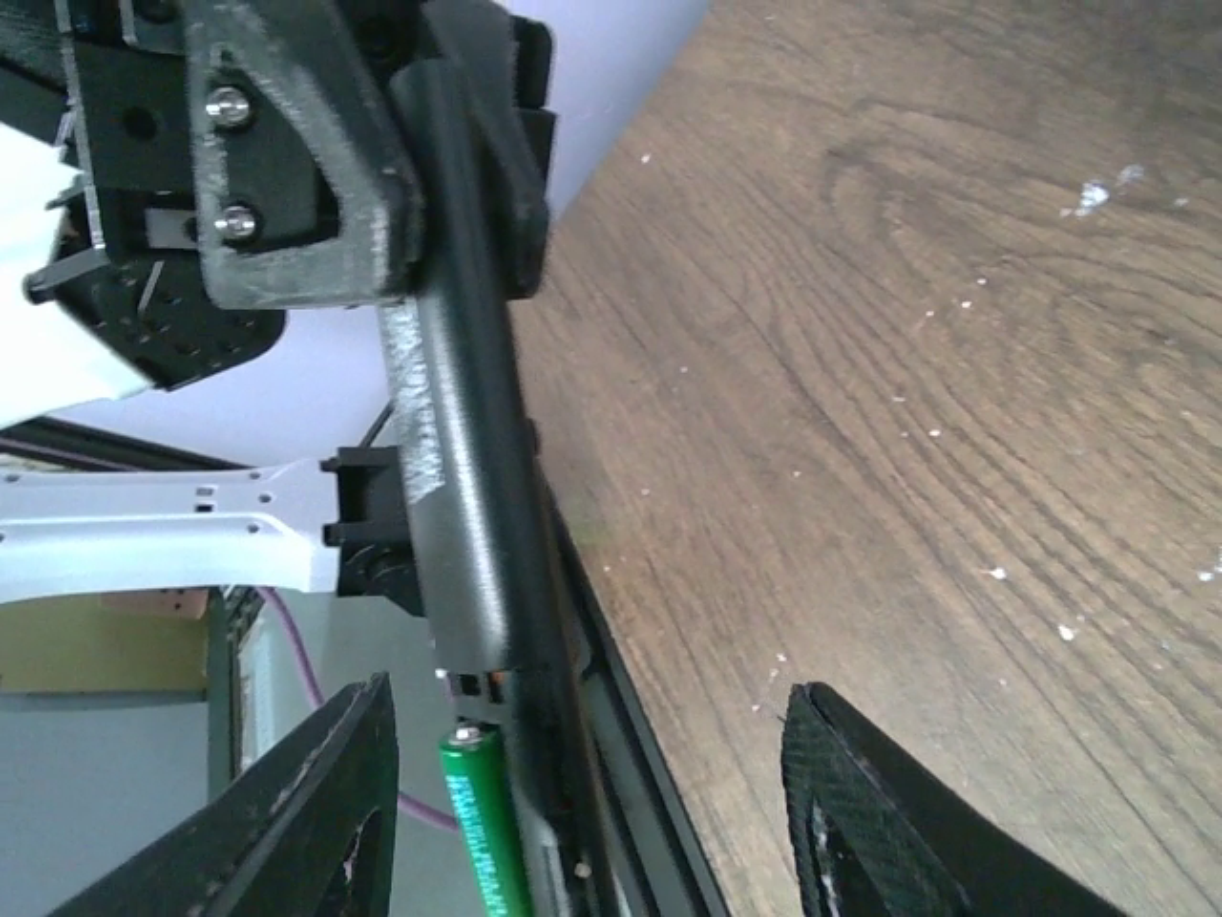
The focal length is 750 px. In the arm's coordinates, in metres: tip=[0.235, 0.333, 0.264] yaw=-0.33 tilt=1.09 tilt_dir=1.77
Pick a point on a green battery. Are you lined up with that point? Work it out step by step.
Green battery: pixel (472, 749)
Spot straight below the gripper: (1122, 774)
Error right in the picture ~ -0.014 m
Error up in the picture ~ -0.003 m
Picture right, in the arm's axes = (cos(yaw), sin(yaw)) = (cos(-0.33), sin(-0.33)) = (0.946, -0.324)
Picture up, in the arm's axes = (-sin(yaw), cos(yaw)) = (0.324, 0.946)
Move = error right * picture right + error up * picture up = -0.014 * (0.946, -0.324) + (-0.003) * (0.324, 0.946) = (-0.014, 0.002) m
Goal = tip + move = (0.235, 0.333) + (-0.014, 0.002) = (0.221, 0.335) m
Distance to move = sqrt((-0.014)**2 + 0.002**2) = 0.014 m
Lined up (within 0.02 m)? 0.014 < 0.02, so yes
